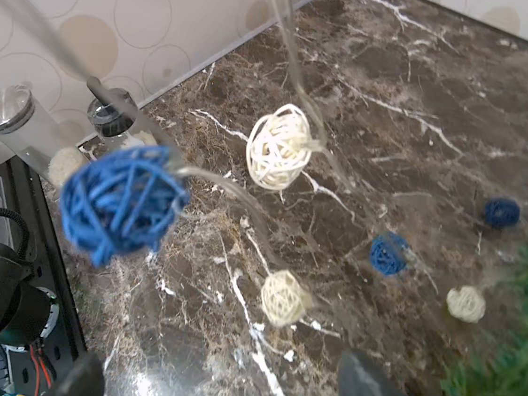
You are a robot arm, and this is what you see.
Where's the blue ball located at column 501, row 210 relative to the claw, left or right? Right
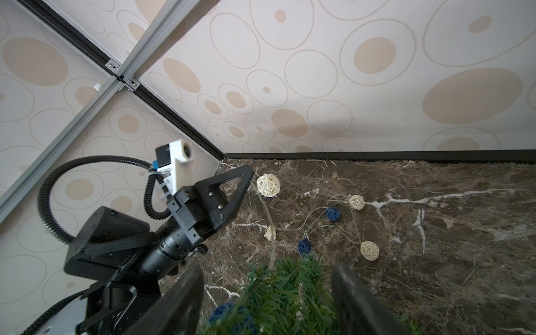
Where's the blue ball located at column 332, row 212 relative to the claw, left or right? Right
